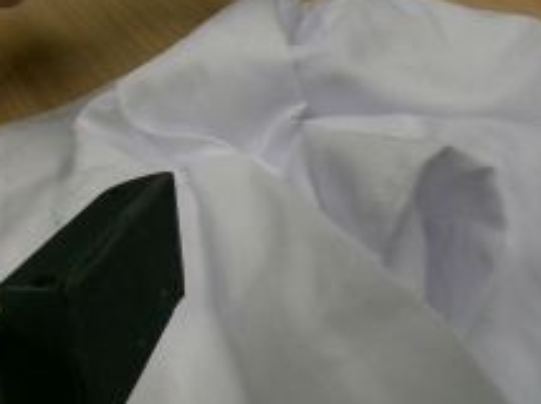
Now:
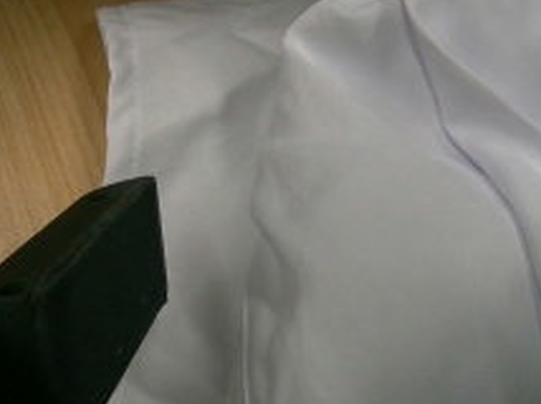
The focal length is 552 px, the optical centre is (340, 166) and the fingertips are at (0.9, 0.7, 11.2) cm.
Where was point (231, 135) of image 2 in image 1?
[61, 186]
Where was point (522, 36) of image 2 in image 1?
[194, 102]
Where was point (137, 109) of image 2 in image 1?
out of view
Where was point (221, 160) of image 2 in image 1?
[52, 203]
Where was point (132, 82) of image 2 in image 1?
out of view
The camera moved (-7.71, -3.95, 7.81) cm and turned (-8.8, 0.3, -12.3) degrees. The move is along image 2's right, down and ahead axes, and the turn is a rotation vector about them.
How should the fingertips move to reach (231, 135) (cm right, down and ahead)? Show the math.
Same point in image 1: (61, 186)
Lens distortion: small
Without the rotation = (61, 186) rotated by (8.8, -0.3, 12.3) degrees = (65, 40)
Parallax in x = 65 − 231 = -166 px
Pixels from centre = 65 − 340 = -275 px
Depth = (focal length × move right − pixels from centre × move ahead) / parallax = (552 × (-7.71) − (-275) × 7.81) / (-166) = (-4255.92 − (-2147.75)) / (-166) = -2108.17 / (-166) = 12.7 cm
Right of the camera = (x − centre x) × depth / focal length = (231 − 340) × 12.7 / 552 = -2.5 cm
Down from the camera = (y − centre y) × depth / focal length = (135 − 166) × 12.7 / 552 = -0.7 cm
From the fingertips = (right, down, depth) − fingertips = (-2.5, -0.7, 12.7) − (0.9, 0.7, 11.2) = (-3.4, -1.4, 1.5) cm
Is that point where the fingertips would close? no
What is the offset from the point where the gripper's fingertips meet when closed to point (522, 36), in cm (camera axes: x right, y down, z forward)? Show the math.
Same point in image 1: (194, 102)
Lens distortion: small
Without the rotation = (194, 102) rotated by (8.8, -0.3, 12.3) degrees = (213, -17)
Parallax in x = 213 − 522 = -309 px
Pixels from centre = 213 − 340 = -127 px
Depth = (focal length × move right − pixels from centre × move ahead) / parallax = (552 × (-7.71) − (-127) × 7.81) / (-309) = (-4255.92 − (-991.87)) / (-309) = -3264.05 / (-309) = 10.6 cm
Right of the camera = (x − centre x) × depth / focal length = (522 − 340) × 10.6 / 552 = 3.5 cm
Down from the camera = (y − centre y) × depth / focal length = (36 − 166) × 10.6 / 552 = -2.5 cm
From the fingertips = (right, down, depth) − fingertips = (3.5, -2.5, 10.6) − (0.9, 0.7, 11.2) = (2.6, -3.2, -0.6) cm
Is that point where the fingertips would close? no
